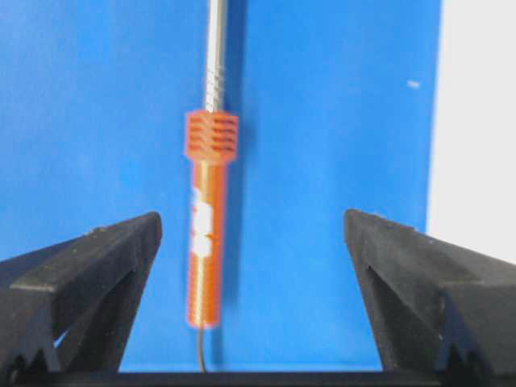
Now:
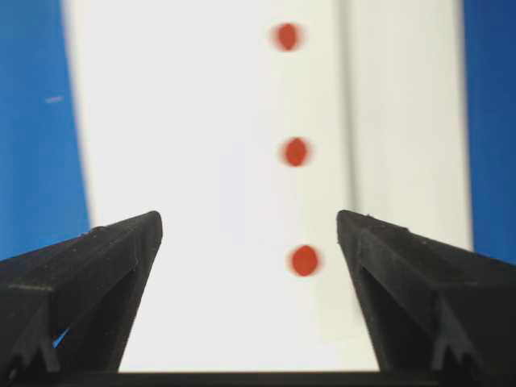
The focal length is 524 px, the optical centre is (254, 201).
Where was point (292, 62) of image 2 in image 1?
out of view
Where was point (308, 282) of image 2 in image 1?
out of view
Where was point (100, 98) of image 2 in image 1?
[463, 47]
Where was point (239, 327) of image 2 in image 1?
out of view
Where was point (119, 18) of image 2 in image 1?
out of view
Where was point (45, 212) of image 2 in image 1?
[387, 159]
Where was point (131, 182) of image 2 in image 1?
[479, 142]
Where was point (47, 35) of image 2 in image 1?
out of view
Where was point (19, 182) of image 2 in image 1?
[367, 124]
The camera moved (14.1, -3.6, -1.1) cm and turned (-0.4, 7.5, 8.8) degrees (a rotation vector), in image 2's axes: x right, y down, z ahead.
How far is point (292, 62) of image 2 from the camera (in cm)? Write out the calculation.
Match in image 1: out of view, so can't triangulate
Depth by eye ≈ 29.8 cm
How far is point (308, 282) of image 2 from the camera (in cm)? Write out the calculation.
Match in image 1: out of view, so can't triangulate
Depth by eye ≈ 30.6 cm
